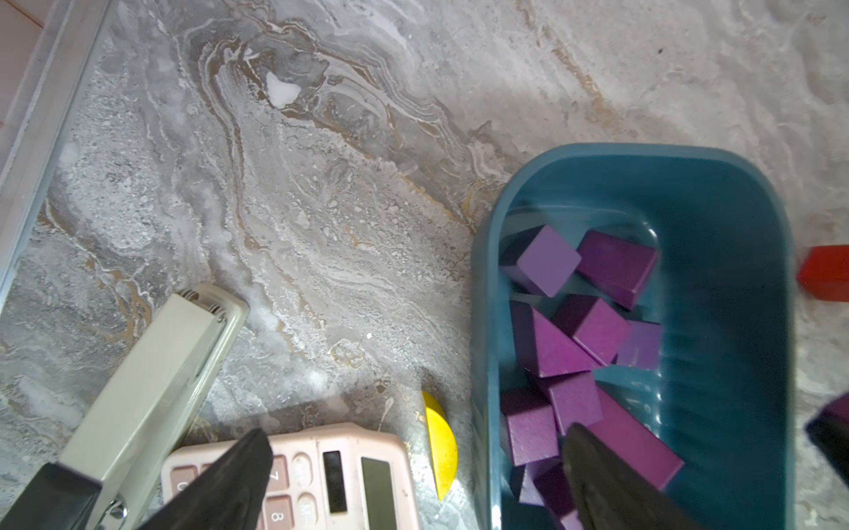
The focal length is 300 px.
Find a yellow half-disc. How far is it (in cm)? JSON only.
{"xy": [441, 445], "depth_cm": 17.2}
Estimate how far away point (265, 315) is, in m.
0.183
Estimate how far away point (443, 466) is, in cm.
17.2
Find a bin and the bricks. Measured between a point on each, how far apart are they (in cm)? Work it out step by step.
Bin: pixel (734, 193), depth ≈ 16.0 cm
Bricks: pixel (593, 328), depth ≈ 17.6 cm
Gap in the image plane ≈ 9.7 cm
Depth gap = 17.6 - 16.0 = 1.6 cm
Total distance = sqrt(gap in the image plane^2 + depth gap^2) = sqrt(9.7^2 + 1.6^2) = 9.8 cm
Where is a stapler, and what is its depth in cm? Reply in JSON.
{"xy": [152, 389], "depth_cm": 14.0}
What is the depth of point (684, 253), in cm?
19.8
